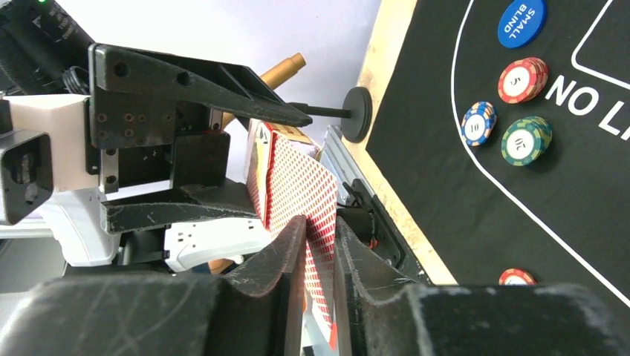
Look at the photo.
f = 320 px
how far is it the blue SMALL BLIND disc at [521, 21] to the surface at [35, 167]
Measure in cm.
Approximately 41cm
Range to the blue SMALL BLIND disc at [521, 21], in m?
Approximately 0.31m
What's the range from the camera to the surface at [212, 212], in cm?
Approximately 23cm
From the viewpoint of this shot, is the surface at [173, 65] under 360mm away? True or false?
True
